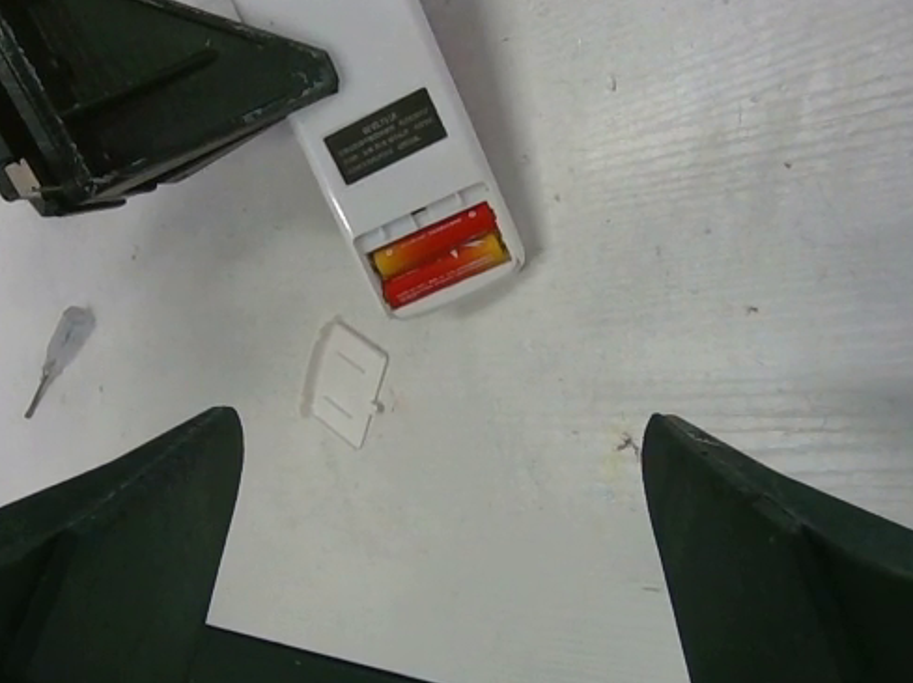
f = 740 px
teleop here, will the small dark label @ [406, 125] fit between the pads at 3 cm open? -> yes
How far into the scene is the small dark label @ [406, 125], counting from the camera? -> around 23.3 cm
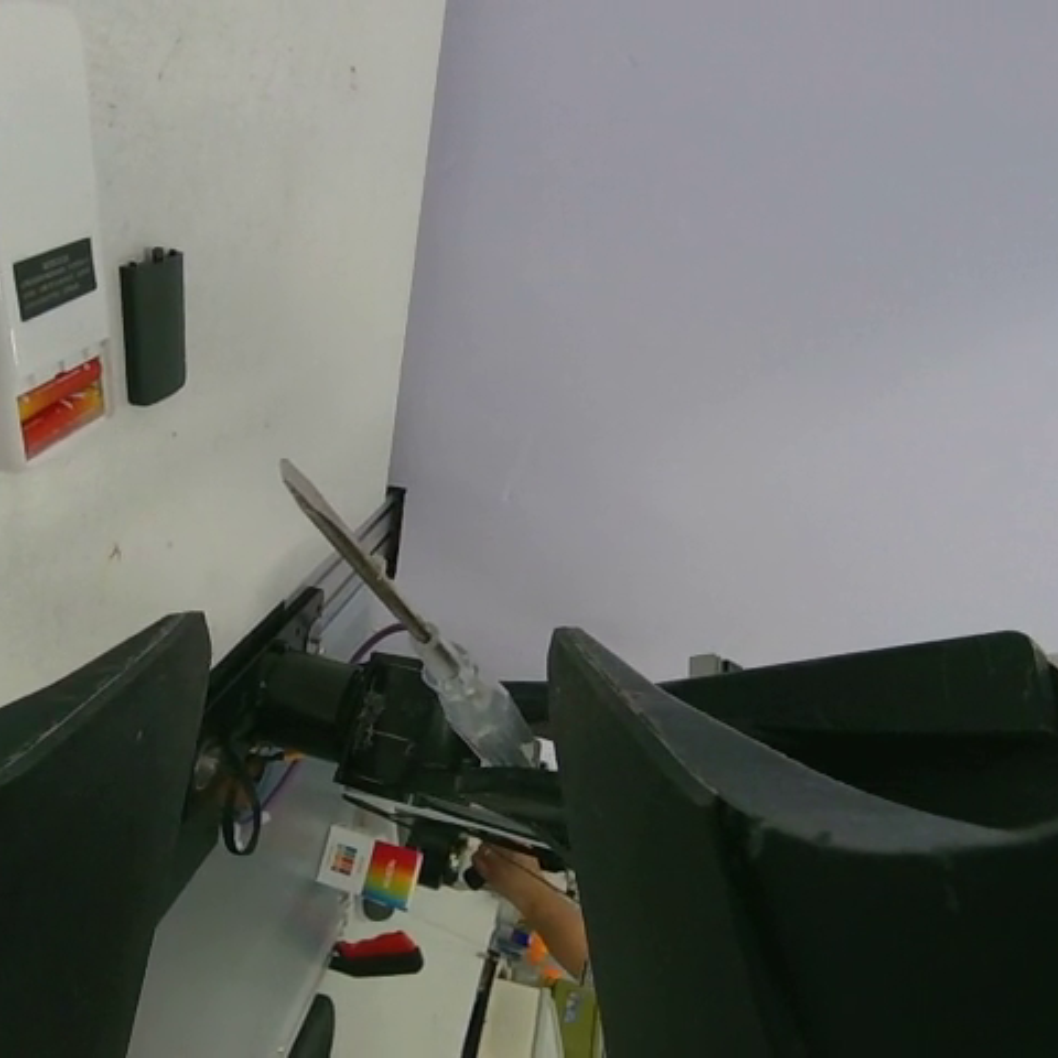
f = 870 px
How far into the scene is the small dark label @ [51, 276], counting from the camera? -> around 25.7 cm
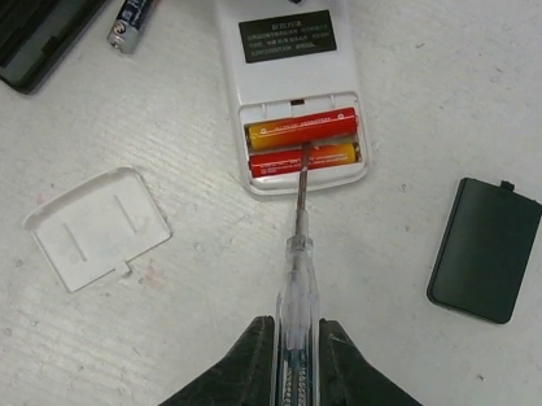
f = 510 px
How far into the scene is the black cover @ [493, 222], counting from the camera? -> around 21.8 cm
